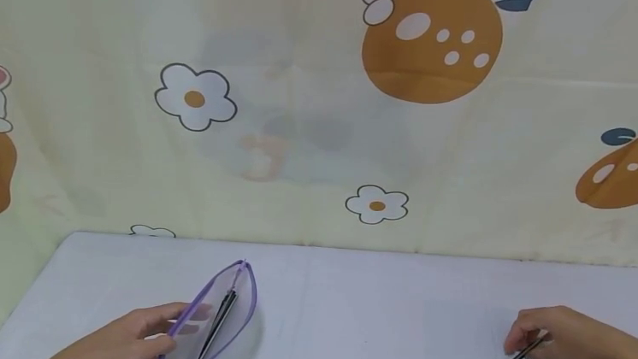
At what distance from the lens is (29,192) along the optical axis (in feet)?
1.946

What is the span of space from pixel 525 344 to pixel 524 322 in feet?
0.192

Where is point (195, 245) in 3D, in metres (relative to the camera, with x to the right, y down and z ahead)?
(-0.204, 0.122, 0.681)

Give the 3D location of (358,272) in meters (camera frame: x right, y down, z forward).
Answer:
(0.063, 0.166, 0.658)

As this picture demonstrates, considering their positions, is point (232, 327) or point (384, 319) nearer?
point (232, 327)

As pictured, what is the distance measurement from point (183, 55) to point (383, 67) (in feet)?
0.676

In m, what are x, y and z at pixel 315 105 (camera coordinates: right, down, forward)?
(-0.004, -0.093, 0.494)

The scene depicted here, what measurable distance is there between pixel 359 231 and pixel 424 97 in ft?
0.884

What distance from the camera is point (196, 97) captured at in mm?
481

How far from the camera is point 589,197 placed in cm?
57.7

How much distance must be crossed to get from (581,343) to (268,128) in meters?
0.453

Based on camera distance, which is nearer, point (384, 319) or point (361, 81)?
point (361, 81)

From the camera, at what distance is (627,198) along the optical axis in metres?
0.581

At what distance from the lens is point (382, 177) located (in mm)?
568

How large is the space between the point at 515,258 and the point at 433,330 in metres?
0.226

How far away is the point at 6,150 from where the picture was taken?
21.31 inches

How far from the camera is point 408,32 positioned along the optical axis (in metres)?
0.432

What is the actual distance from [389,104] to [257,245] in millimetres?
350

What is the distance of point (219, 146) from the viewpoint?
533 millimetres

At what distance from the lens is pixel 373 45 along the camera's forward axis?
1.447 feet
